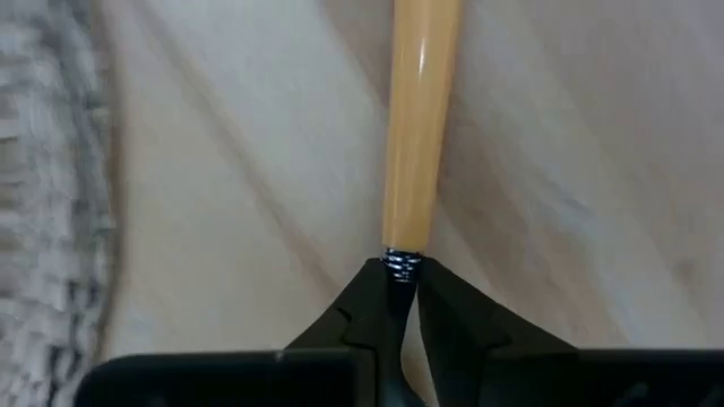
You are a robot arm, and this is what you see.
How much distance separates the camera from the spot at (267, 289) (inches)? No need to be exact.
About 5 inches.

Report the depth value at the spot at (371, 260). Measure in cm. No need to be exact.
About 11 centimeters.

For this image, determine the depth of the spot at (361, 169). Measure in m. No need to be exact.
About 0.11 meters.

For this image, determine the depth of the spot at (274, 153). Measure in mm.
About 114 millimeters.

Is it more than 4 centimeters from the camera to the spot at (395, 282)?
Yep.

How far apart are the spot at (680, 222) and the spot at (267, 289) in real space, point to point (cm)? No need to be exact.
About 13 centimeters.

